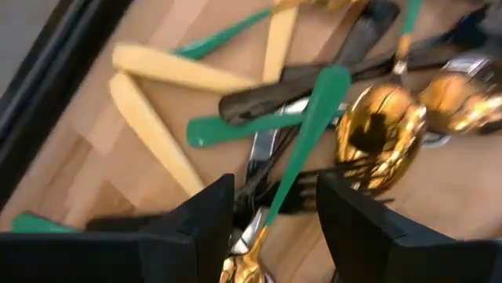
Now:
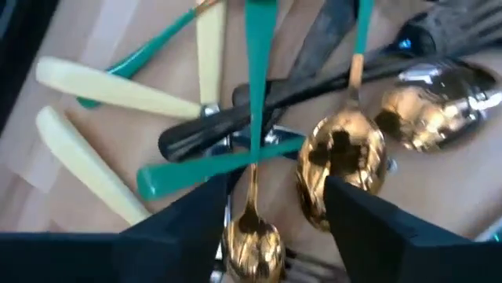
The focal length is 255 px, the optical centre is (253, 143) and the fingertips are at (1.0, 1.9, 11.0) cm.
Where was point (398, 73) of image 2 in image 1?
[446, 63]
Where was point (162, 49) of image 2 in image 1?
[232, 39]
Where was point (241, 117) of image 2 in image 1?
[296, 89]
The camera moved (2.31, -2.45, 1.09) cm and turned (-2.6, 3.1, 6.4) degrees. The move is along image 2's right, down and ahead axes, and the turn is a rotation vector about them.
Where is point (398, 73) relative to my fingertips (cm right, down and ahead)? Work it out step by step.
Same point in image 1: (446, 63)
Lens distortion: small
With the camera's turn undone = (446, 63) rotated by (2.6, -3.1, -6.4) degrees = (418, 33)
Shift in y = 33 − 73 = -40 px
Pixels from centre = 33 − 143 = -110 px
Depth = (focal length × move down − pixels from centre × move ahead) ÷ shift = (255 × (-2.45) − (-110) × 1.09) ÷ (-40) = (-624.75 − (-119.9)) ÷ (-40) = -504.85 ÷ (-40) = 12.6 cm
Right of the camera = (x − centre x) × depth ÷ focal length = (398 − 253) × 12.6 ÷ 255 = 7.2 cm
Down from the camera = (y − centre y) × depth ÷ focal length = (73 − 143) × 12.6 ÷ 255 = -3.5 cm
Offset = (right, down, depth) − fingertips = (7.2, -3.5, 12.6) − (1.0, 1.9, 11.0) = (6.2, -5.4, 1.6) cm
Would the fingertips close on that exact spot? no
